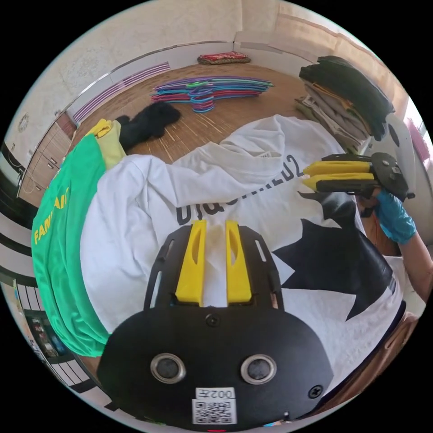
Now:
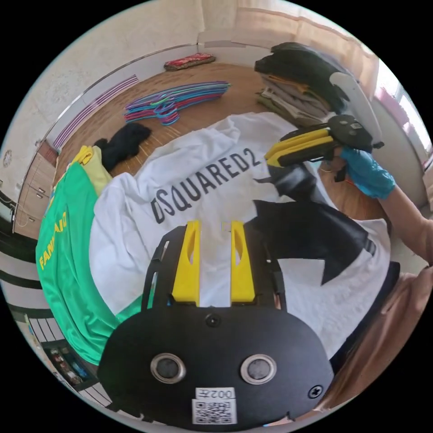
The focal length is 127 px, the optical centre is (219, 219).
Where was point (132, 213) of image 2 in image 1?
[149, 206]
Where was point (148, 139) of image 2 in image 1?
[176, 123]
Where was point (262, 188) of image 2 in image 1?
[307, 204]
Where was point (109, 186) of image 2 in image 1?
[121, 167]
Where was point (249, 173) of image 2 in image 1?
[293, 184]
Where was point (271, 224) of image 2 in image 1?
[313, 250]
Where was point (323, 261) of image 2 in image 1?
[355, 296]
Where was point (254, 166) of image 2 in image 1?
[298, 177]
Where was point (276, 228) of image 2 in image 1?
[317, 255]
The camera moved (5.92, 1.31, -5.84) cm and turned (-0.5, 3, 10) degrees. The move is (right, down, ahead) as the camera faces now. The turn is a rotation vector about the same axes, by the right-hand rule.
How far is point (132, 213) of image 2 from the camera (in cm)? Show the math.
In image 1: (149, 206)
Lens distortion: too large to triangulate
Depth ≈ 24.1 cm
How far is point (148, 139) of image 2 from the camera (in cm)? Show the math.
In image 1: (176, 123)
Lens distortion: too large to triangulate
Depth ≈ 41.1 cm
